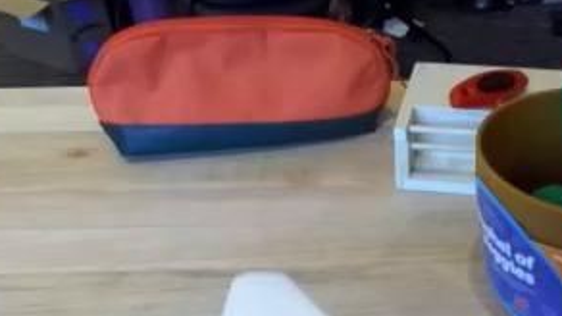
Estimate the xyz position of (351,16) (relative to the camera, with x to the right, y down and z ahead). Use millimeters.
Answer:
(302, -601, 2989)

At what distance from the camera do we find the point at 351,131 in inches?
23.03

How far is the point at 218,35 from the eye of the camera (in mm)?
563

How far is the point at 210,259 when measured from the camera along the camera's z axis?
469 mm

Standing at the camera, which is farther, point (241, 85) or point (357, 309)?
point (241, 85)

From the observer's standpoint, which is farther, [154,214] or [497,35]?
[497,35]

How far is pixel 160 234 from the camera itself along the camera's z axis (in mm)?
499

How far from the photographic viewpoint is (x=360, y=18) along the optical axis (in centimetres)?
302.9

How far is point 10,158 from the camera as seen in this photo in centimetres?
60.9

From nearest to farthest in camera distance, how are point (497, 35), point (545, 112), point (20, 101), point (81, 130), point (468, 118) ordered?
point (545, 112)
point (468, 118)
point (81, 130)
point (20, 101)
point (497, 35)

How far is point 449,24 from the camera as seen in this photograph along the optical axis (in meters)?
3.046

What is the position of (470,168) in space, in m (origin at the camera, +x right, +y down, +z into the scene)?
(0.139, 0.008, 0.501)

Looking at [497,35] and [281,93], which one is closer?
[281,93]

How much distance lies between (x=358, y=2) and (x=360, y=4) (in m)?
0.012

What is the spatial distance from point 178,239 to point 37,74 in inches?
108.29

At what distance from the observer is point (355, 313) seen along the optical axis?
1.346 feet

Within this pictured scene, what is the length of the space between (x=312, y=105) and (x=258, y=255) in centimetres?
15.0

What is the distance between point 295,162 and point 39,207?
18.8cm

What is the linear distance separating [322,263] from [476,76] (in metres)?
0.180

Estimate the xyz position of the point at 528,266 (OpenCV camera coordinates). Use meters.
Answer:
(0.127, 0.056, 0.344)

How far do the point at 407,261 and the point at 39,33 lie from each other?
2.831m

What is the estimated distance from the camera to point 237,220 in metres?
0.504

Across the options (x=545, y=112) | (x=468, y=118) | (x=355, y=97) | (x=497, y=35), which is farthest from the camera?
(x=497, y=35)
